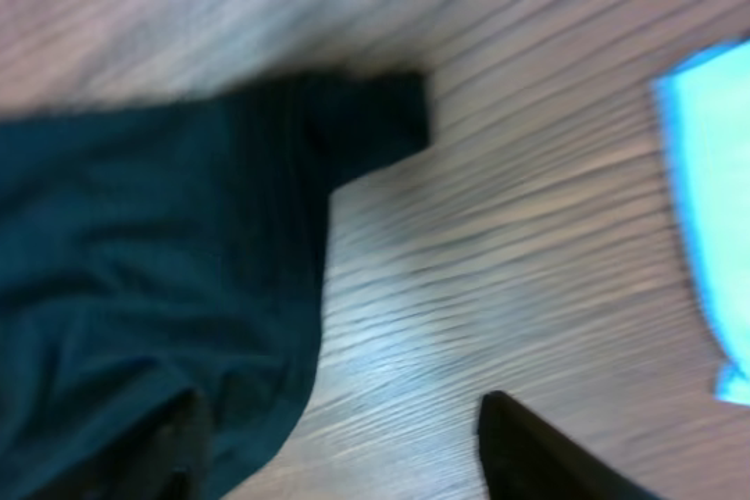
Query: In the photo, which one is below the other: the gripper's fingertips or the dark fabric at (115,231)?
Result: In the photo, the gripper's fingertips are below the dark fabric at (115,231).
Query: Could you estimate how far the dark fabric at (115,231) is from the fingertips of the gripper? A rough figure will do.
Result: Around 145mm to the dark fabric at (115,231).
